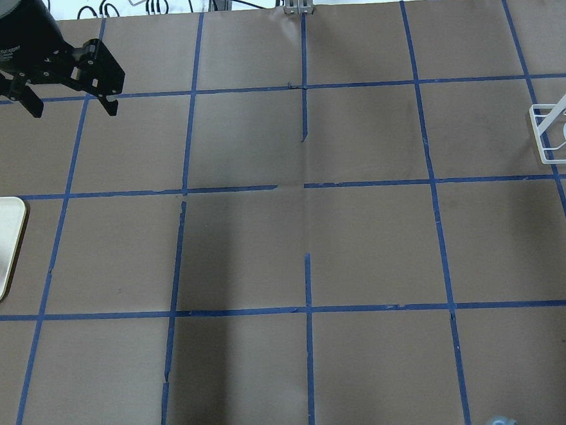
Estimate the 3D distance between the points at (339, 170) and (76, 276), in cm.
53.7
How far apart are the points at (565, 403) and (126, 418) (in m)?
0.702
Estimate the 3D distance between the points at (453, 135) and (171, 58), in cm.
64.9
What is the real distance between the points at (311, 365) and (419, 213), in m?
0.339
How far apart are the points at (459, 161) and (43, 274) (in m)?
0.826
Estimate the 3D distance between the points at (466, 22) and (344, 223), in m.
0.574
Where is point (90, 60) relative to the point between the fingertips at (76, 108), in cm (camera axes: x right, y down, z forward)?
6.1, -3.0, -9.6
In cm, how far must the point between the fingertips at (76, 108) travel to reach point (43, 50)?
13.0
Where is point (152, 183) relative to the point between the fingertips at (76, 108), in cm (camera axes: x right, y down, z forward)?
-2.3, 8.4, 35.9
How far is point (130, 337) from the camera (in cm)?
77.8
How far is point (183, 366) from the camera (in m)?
0.759
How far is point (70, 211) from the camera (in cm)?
88.9
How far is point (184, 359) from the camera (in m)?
0.766
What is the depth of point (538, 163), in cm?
87.4
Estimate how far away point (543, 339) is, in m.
0.745
